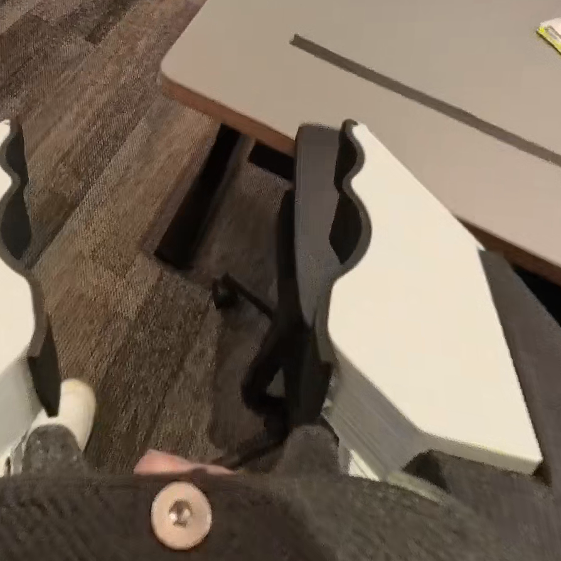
Depth ordering question: the spot at pixel <70, 245> in front of the spot at pixel <469, 114> relative to the camera?
no
What's the as-the-crow-flies distance from the spot at pixel <9, 270> to the spot at pixel <21, 218>?
1.0 inches
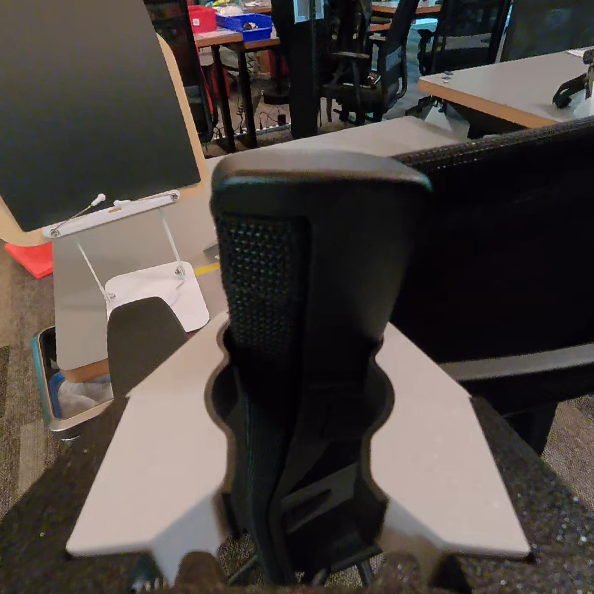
Depth ordering question: the spot at pixel <472, 3> in front of the spot at pixel <157, 302> relative to the camera?
no
What's the as-the-crow-flies distance from the spot at pixel <449, 559> to the spot at pixel <263, 136>?
151.9 inches
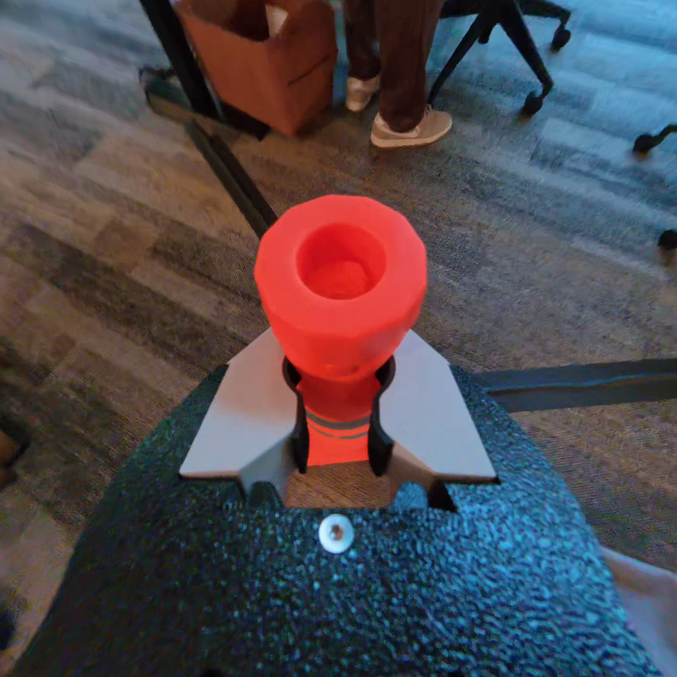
Depth ordering question: the spot at pixel <343, 217> in front of the spot at pixel <386, 53> relative to the camera?
yes
What's the as-the-crow-flies distance from the spot at pixel <343, 217> to the spot at pixel <636, 80>?
70.8 inches
